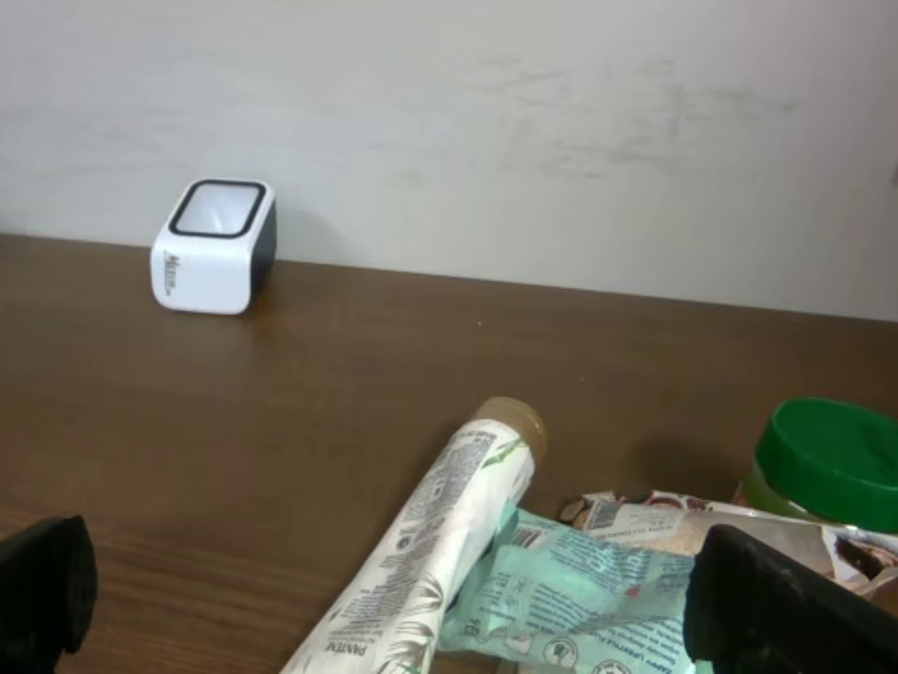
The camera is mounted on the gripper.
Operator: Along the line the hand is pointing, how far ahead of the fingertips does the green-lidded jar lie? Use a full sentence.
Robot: The green-lidded jar lies ahead of the gripper tips, along the gripper axis, by 136 millimetres.
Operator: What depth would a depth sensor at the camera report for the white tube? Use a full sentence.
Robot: The distance between the lens and the white tube is 256 millimetres.
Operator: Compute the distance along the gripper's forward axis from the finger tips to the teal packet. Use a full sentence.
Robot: The teal packet lies ahead of the gripper tips, along the gripper axis, by 89 millimetres.
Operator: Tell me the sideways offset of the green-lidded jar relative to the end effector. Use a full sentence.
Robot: Seen from the wrist camera, the green-lidded jar is offset from the fingertips by 196 millimetres to the right.
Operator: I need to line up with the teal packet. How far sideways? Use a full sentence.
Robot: Measured sideways from the fingers, the position of the teal packet is 83 millimetres to the right.
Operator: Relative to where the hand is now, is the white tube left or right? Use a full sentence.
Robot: The side of the gripper that the white tube is on is the right.
